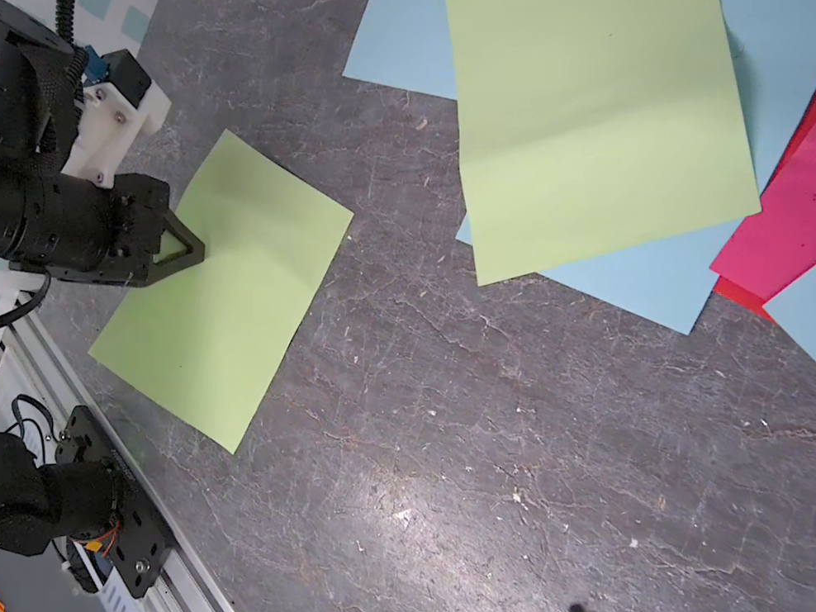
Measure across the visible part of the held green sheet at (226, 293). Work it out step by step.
Physical size ≈ 23.6 cm
Opposite edges: (160, 404), (297, 176)
Size in pixels = √((297 − 160)² + (404 − 176)²) = 266 px
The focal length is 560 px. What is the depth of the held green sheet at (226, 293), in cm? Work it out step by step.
Depth = focal length × physical size ÷ size in pixels = 560 × 23.6 ÷ 266 = 49.7 cm
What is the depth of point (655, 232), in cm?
30.0
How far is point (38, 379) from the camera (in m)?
0.66
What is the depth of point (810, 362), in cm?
25.9
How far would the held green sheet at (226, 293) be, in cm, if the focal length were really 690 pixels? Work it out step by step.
Depth = focal length × physical size ÷ size in pixels = 690 × 23.6 ÷ 266 = 61.2 cm
